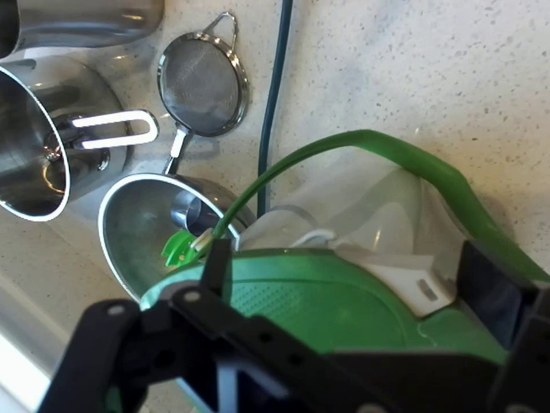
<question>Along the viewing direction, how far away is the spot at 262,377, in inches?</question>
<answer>roughly 3.2 inches</answer>
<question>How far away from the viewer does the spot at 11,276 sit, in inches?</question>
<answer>roughly 21.9 inches</answer>
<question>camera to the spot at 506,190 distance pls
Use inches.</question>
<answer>roughly 14.0 inches</answer>
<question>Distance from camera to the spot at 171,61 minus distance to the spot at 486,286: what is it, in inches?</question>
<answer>roughly 10.2 inches</answer>
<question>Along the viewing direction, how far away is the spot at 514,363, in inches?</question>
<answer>roughly 3.2 inches</answer>
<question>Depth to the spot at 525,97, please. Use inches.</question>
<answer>roughly 12.6 inches</answer>
